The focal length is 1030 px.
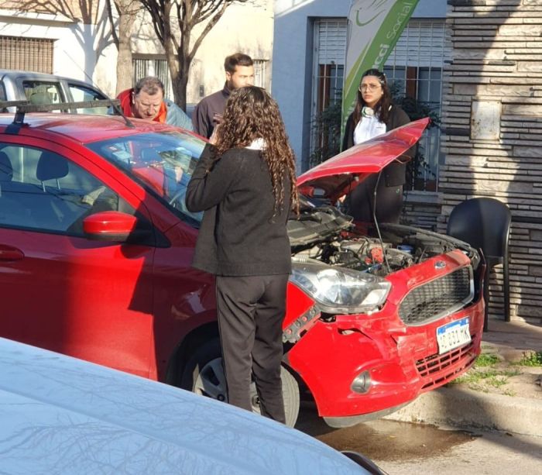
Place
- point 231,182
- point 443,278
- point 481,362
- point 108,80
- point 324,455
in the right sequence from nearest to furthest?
1. point 324,455
2. point 231,182
3. point 443,278
4. point 481,362
5. point 108,80

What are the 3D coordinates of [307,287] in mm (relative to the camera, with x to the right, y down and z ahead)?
(175, 244, 5016)

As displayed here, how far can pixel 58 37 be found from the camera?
26.1 meters

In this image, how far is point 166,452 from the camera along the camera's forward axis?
231 centimetres

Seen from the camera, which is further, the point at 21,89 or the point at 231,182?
the point at 21,89

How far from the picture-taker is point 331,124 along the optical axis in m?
11.8

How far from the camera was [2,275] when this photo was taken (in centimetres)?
541

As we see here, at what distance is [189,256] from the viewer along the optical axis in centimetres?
513

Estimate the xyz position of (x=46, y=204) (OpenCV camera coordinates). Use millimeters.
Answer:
(-1188, -172, 5480)

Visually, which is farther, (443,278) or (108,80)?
(108,80)

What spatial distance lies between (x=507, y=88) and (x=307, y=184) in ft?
9.63

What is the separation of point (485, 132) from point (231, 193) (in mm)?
4245

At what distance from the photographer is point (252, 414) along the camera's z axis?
2947mm

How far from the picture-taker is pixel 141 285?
17.0 ft

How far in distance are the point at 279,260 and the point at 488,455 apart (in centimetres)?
174

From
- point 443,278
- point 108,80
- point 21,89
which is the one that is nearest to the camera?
point 443,278

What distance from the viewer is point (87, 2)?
26453 mm

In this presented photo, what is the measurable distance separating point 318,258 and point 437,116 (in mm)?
6373

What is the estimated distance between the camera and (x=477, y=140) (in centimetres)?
844

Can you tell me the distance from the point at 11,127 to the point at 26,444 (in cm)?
373

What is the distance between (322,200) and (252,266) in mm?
2027

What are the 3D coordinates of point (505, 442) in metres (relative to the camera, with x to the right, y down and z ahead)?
(1.31, 1.14, 5.75)

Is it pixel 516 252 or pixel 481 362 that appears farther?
pixel 516 252
